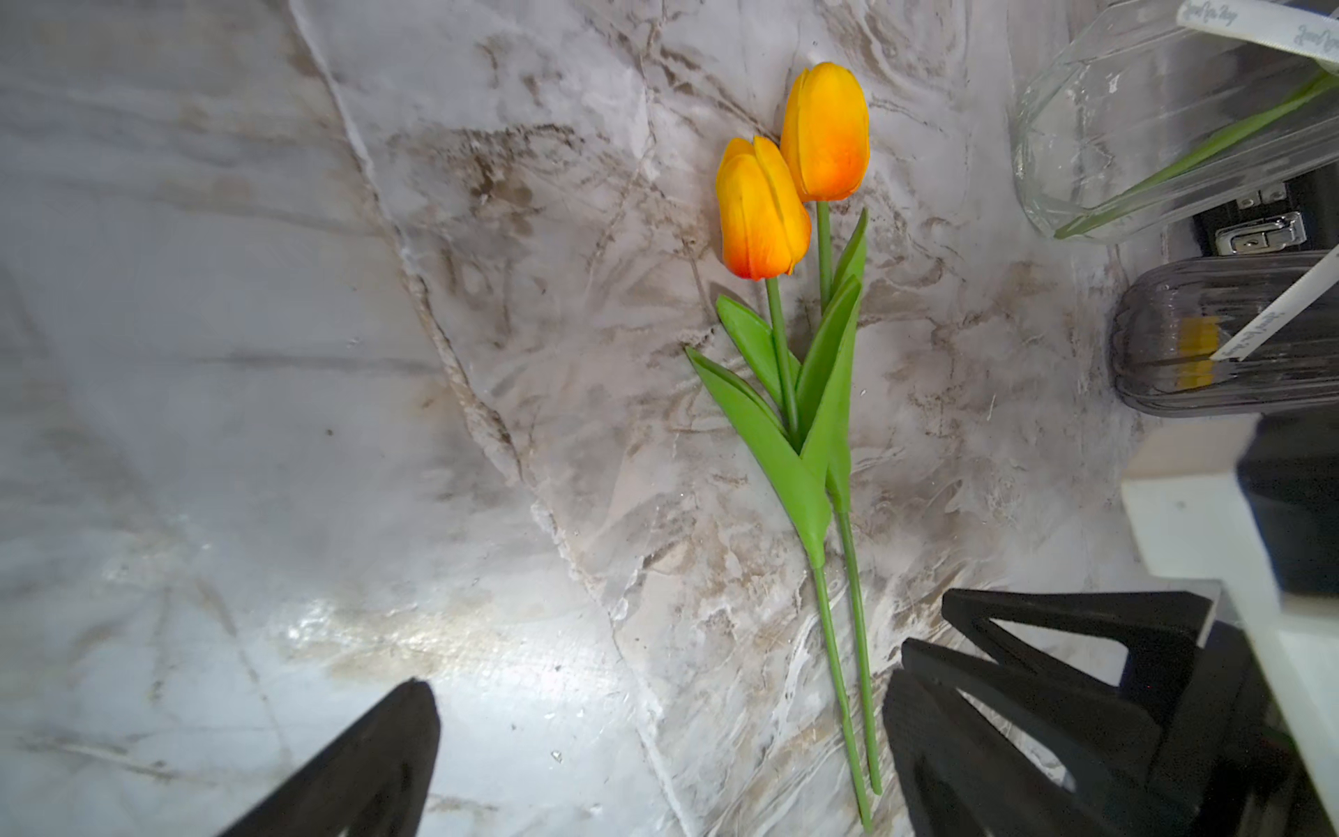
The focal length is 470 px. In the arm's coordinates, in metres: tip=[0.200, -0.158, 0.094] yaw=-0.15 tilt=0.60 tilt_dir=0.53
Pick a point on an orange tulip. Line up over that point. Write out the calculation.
Orange tulip: pixel (764, 219)
Spot straight below the gripper: (553, 563)
Offset right in the picture ≈ 0.072 m
Offset up in the picture ≈ 0.114 m
Picture right, in the arm's axes = (cos(yaw), sin(yaw)) = (cos(-0.15), sin(-0.15)) = (0.989, -0.149)
Picture up, in the arm's axes = (-sin(yaw), cos(yaw)) = (0.149, 0.989)
Move = offset right × picture right + offset up × picture up = 0.072 × (0.989, -0.149) + 0.114 × (0.149, 0.989) = (0.088, 0.102) m
New position = tip + move = (0.200, -0.158) + (0.088, 0.102) = (0.288, -0.056) m
Distance to move = √(0.088² + 0.102²) = 0.135 m
Lined up before the move (within 0.02 m)? 0.135 ≥ 0.02, so no
